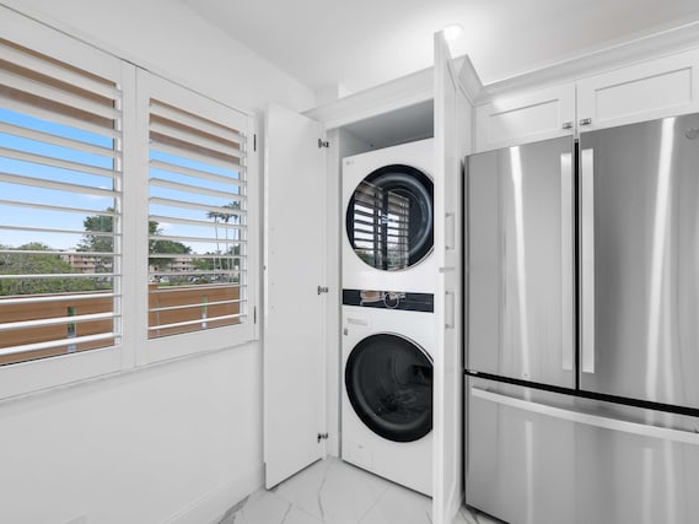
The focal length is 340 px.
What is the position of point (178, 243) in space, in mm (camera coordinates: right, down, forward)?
(-817, -87, 1610)

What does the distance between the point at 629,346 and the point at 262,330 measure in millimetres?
1725

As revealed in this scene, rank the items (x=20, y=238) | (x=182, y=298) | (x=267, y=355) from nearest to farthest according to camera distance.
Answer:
(x=20, y=238) < (x=182, y=298) < (x=267, y=355)

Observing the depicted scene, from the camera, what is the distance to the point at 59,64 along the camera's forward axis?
4.01ft

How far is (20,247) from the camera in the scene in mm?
1125

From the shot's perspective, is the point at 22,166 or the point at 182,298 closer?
the point at 22,166

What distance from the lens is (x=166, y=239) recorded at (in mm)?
1538

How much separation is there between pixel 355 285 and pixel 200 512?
1426 mm

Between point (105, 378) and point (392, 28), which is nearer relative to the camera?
point (105, 378)

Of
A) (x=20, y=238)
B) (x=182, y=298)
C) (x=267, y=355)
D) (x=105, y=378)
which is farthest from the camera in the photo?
(x=267, y=355)

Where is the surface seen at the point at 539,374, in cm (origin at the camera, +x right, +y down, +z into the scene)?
(85, 50, 157)

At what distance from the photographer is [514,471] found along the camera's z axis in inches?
63.7

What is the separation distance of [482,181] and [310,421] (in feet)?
5.70

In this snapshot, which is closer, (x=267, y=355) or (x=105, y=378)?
(x=105, y=378)

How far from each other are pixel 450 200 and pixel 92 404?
1.66 meters

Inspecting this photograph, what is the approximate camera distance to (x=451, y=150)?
1472 millimetres

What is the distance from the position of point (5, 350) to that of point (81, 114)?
88cm

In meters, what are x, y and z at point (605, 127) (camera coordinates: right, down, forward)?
(1.14, -0.61, 1.59)

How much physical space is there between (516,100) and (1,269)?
2281mm

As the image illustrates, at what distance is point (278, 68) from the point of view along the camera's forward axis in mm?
2152

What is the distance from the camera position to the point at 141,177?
144 centimetres

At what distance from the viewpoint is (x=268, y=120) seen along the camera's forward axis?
1919 millimetres

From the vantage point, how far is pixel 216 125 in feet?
5.83
